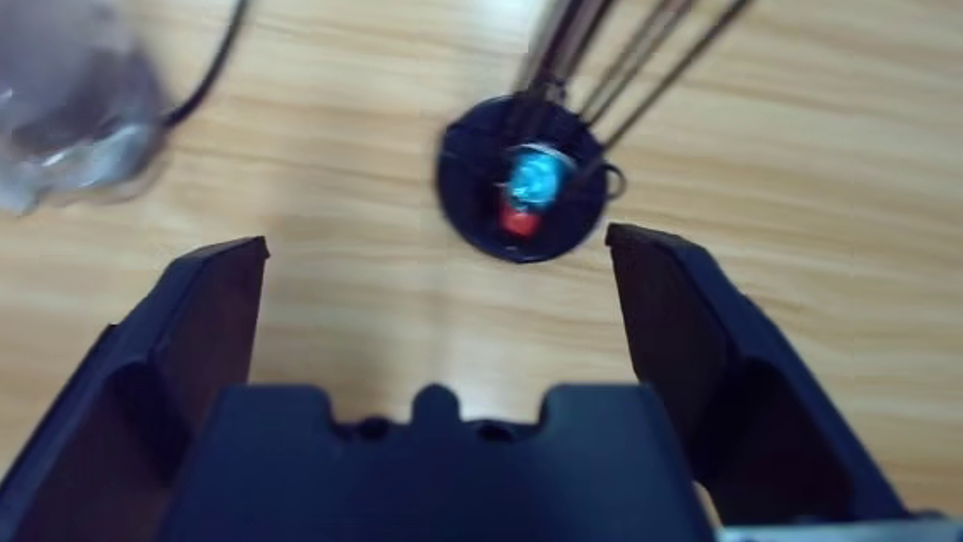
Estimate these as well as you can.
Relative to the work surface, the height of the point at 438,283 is 0 mm.
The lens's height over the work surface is 297 mm.
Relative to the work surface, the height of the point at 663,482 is 244 mm.
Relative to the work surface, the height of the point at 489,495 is 243 mm.
